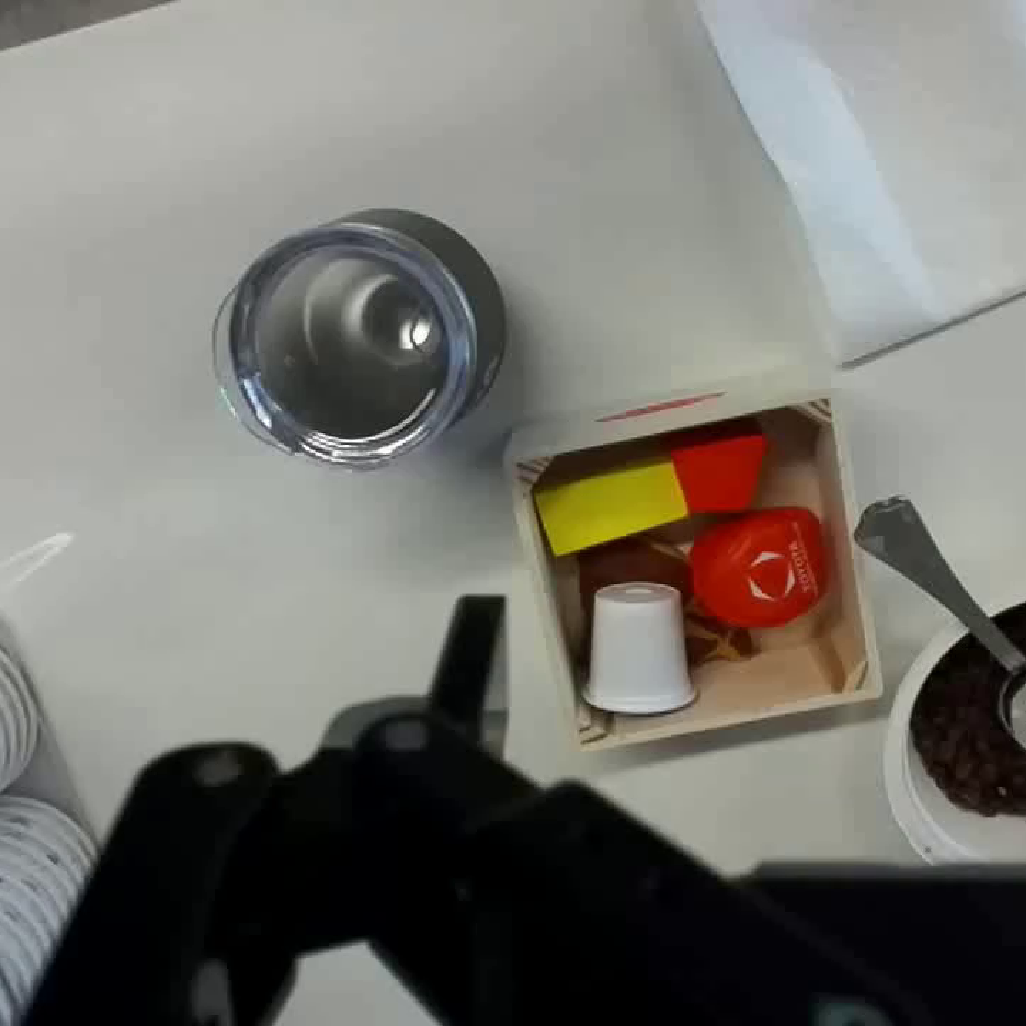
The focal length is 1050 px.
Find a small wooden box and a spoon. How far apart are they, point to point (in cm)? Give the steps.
Small wooden box: at (811, 671), depth ~ 44.7 cm
Spoon: at (894, 536), depth ~ 37.7 cm
Difference across the image ~ 6.1 cm
Depth difference = 44.7 - 37.7 = 7.0 cm
Straight-line distance = sqrt(difference across the image**2 + depth difference**2) = sqrt(6.1**2 + 7.0**2) = 9.3 cm
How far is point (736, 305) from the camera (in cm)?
44.3
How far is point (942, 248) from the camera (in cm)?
43.0
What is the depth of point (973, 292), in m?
0.437
